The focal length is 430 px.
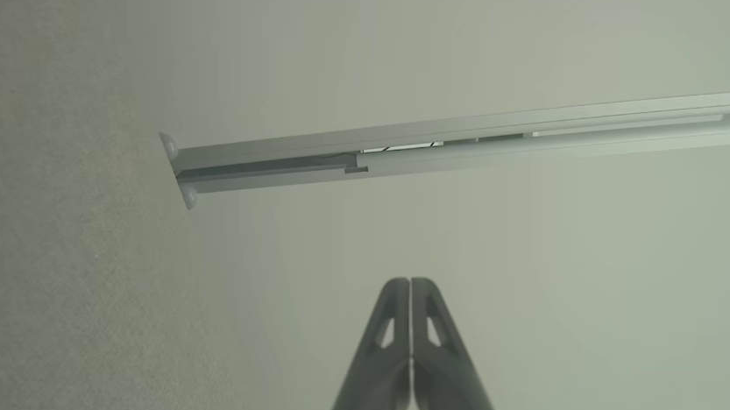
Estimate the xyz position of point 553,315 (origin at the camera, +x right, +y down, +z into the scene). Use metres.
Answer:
(0.359, 0.209, 0.764)

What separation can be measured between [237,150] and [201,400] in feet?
1.296

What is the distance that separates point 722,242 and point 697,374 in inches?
13.12

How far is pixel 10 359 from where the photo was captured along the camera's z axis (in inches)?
7.09

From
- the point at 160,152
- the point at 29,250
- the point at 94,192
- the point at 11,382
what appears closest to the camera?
the point at 11,382

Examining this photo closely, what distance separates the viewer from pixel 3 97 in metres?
0.205

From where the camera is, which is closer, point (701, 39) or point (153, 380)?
point (153, 380)

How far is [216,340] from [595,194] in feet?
1.996

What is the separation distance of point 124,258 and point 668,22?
71.4cm

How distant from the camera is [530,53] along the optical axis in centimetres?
60.0

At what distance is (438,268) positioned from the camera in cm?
72.5

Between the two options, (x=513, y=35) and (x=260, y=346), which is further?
(x=260, y=346)

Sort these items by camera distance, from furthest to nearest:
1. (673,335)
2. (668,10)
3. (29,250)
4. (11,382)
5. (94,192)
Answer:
(673,335), (668,10), (94,192), (29,250), (11,382)

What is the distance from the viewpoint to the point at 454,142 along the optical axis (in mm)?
658

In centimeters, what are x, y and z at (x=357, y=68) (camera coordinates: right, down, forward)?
(-0.7, -18.3, 61.1)

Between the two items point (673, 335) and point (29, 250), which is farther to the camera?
point (673, 335)

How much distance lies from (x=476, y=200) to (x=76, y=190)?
1.814 feet

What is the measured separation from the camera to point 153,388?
277 millimetres

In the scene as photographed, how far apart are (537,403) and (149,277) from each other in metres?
0.836

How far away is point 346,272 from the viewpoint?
0.731 m

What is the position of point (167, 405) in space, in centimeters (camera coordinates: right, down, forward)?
(-13.3, 13.5, 29.0)

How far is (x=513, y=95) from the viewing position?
2.036 feet

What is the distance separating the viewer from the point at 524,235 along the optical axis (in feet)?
2.314
